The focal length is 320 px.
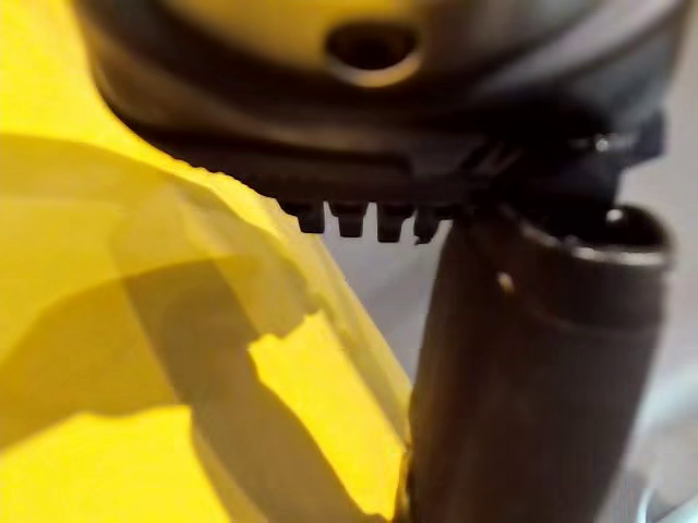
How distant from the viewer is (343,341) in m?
0.192

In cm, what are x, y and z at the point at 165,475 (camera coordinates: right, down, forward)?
(-3.9, 3.9, 6.4)

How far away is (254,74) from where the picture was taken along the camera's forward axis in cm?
4.3

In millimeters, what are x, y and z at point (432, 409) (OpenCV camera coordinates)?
(13, 24, 60)

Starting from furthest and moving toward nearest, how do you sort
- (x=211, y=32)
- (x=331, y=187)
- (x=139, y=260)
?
(x=139, y=260), (x=331, y=187), (x=211, y=32)

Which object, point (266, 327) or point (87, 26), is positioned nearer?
point (87, 26)

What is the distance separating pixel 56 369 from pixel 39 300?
0.64 inches

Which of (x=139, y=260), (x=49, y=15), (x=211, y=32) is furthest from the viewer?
(x=49, y=15)

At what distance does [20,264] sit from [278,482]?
7.7cm

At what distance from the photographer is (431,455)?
0.202ft

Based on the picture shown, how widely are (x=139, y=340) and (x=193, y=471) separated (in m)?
0.032

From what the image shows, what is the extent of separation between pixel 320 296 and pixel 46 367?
0.151 m

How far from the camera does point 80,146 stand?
0.099 metres

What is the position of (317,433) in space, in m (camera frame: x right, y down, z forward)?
(-0.015, 0.052, 0.110)

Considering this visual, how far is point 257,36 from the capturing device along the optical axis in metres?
0.040

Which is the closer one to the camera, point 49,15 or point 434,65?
point 434,65

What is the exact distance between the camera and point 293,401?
4.32 inches

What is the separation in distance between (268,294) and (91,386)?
78mm

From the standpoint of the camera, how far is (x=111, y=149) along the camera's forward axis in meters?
0.109

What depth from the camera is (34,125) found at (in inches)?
3.55

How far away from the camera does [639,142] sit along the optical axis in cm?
4.9

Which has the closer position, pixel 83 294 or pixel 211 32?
pixel 211 32

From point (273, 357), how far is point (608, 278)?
102mm
